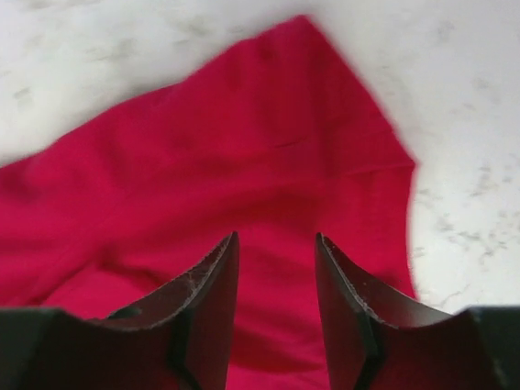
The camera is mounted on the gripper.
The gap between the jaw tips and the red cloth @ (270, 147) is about 2.1 inches.
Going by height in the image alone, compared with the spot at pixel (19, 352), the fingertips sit higher.
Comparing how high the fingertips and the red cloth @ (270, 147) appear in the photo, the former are lower.
